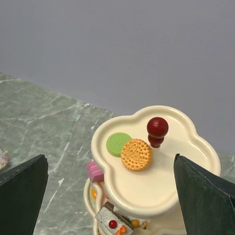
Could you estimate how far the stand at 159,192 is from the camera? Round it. 32 cm or so.
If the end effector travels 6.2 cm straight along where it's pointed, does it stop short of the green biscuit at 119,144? yes
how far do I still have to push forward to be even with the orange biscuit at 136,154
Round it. Something like 11 cm.
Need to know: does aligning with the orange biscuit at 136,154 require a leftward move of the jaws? no
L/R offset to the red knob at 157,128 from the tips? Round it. Something like 6 cm to the right.
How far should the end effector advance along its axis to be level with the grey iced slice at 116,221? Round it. About 4 cm, forward only.
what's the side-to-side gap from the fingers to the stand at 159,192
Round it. For the stand at 159,192: 6 cm to the right.
